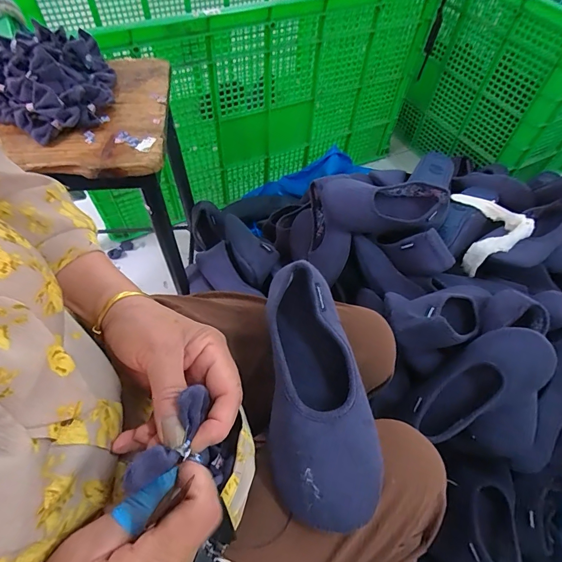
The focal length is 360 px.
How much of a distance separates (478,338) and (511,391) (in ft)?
0.273

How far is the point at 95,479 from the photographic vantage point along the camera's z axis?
0.734 feet

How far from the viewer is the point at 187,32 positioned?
2.450 feet

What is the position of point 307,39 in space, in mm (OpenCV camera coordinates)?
(65, -586, 882)

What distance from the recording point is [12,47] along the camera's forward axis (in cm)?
55.5

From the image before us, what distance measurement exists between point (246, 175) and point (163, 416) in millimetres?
1021

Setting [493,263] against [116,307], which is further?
[493,263]

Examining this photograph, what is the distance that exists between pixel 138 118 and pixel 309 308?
16.22 inches

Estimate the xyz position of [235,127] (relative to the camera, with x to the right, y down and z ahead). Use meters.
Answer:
(-0.123, -0.413, 0.978)

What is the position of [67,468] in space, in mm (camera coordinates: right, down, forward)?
(-120, 106, 205)

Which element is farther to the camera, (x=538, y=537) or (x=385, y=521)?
(x=538, y=537)

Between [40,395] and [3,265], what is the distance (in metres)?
0.070

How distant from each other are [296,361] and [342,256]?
34.8 centimetres

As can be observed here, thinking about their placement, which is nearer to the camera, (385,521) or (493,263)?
(385,521)

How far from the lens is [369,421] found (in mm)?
338

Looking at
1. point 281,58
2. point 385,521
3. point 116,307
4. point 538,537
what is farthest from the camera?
point 281,58

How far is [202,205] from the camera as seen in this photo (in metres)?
0.884

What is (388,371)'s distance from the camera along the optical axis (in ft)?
1.446

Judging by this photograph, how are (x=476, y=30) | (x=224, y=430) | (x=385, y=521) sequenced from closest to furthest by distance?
(x=224, y=430) < (x=385, y=521) < (x=476, y=30)

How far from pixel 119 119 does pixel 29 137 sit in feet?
0.409

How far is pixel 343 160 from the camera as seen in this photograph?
45.81 inches

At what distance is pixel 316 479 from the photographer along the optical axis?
0.296 meters

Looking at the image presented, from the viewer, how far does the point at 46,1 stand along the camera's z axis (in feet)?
3.582
